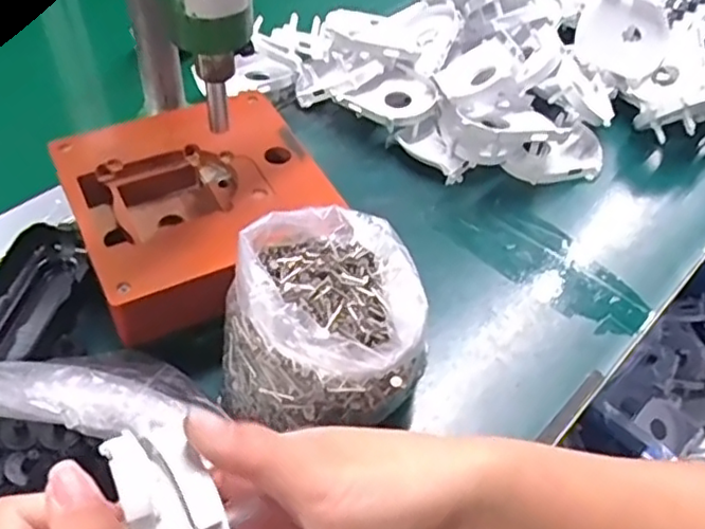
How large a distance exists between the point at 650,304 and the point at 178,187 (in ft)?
1.098

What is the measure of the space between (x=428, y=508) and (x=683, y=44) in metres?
0.513

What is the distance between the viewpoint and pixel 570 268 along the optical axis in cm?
48.7

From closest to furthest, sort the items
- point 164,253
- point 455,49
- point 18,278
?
point 164,253
point 18,278
point 455,49

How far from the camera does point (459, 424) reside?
398 mm

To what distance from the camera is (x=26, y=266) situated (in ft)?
1.443

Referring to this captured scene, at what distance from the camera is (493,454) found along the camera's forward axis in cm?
25.5

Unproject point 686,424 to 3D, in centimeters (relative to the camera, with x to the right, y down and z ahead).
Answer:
(36.8, 17.7, 74.2)

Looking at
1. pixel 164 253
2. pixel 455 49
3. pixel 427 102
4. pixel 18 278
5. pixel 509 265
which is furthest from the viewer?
pixel 455 49

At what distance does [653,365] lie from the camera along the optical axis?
80.3 centimetres

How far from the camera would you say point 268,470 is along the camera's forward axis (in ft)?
0.710

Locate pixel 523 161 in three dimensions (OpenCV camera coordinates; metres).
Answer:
(0.138, -0.084, 0.545)

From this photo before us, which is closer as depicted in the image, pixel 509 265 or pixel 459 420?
pixel 459 420

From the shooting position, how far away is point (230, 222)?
0.403 m

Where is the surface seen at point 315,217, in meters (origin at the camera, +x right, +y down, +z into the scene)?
(-0.020, -0.026, 0.378)

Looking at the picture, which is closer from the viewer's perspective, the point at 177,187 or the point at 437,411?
the point at 437,411

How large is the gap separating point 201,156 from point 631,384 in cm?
57.6

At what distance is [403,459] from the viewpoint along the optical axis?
242mm

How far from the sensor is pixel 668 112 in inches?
21.52

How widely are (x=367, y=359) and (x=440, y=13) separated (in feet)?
1.301

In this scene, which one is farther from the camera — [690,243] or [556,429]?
[690,243]

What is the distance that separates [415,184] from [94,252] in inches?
9.99

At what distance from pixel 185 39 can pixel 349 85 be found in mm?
228
